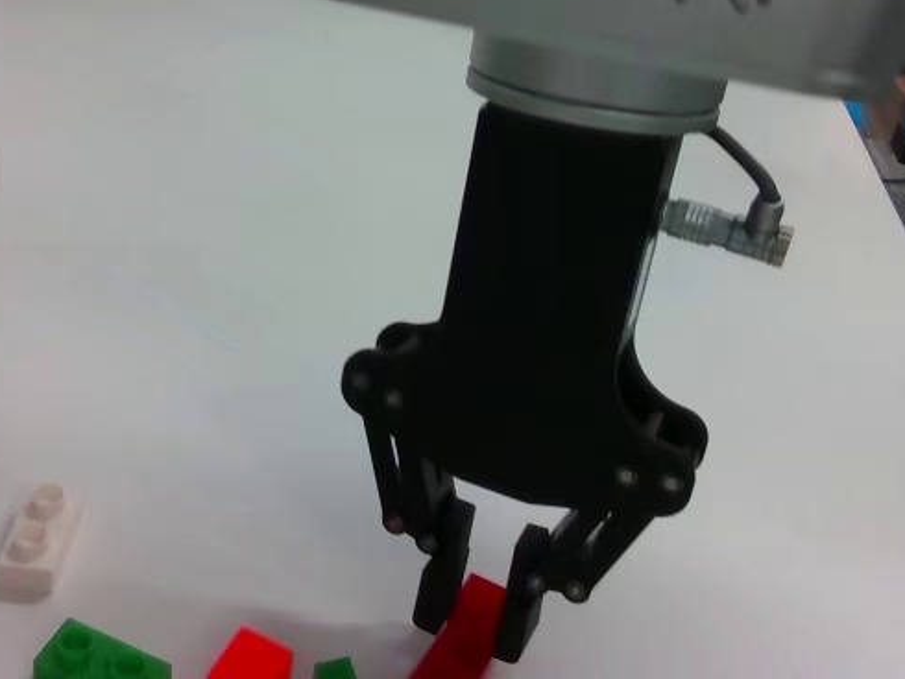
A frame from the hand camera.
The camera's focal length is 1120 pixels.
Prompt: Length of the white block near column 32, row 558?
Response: 32 mm

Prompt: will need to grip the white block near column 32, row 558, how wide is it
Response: 16 mm

